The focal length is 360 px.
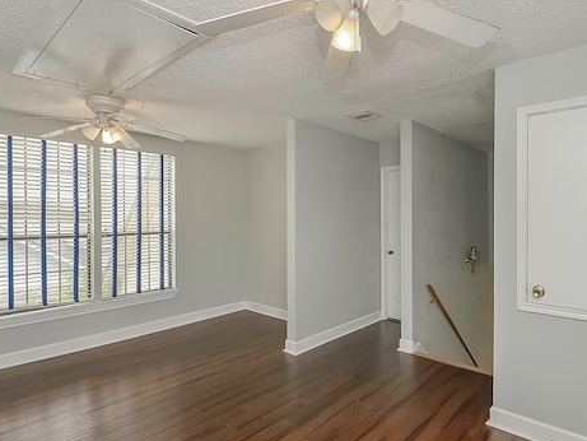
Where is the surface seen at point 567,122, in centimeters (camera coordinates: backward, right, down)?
(-213, 171, -61)

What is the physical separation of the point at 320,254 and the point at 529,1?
297 cm

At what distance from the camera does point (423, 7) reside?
124 centimetres

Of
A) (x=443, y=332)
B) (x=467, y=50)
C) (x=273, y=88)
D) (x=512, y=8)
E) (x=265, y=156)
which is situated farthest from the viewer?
(x=265, y=156)

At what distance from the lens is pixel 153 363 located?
3.70 m

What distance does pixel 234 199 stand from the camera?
561 centimetres

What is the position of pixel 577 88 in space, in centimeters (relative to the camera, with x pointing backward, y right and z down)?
(-208, 175, -81)

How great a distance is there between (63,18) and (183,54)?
60cm

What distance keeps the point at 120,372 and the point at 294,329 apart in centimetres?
171

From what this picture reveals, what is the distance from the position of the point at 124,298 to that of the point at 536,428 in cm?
420

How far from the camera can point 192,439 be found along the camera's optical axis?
2459mm

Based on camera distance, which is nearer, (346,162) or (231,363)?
(231,363)

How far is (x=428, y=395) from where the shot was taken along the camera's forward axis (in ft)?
9.56

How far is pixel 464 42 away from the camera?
56.0 inches

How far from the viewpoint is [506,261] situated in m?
2.40

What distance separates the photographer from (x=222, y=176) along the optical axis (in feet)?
17.8

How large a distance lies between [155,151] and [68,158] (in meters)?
0.97

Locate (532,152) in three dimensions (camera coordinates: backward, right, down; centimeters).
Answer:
(-226, 158, -45)

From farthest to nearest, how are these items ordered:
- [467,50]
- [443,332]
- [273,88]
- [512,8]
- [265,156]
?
[265,156] → [443,332] → [273,88] → [467,50] → [512,8]

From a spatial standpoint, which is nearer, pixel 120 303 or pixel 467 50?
pixel 467 50

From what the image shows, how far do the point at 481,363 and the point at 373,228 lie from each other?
245 centimetres

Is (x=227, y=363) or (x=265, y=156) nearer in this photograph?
(x=227, y=363)

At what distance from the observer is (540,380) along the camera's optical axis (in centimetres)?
227
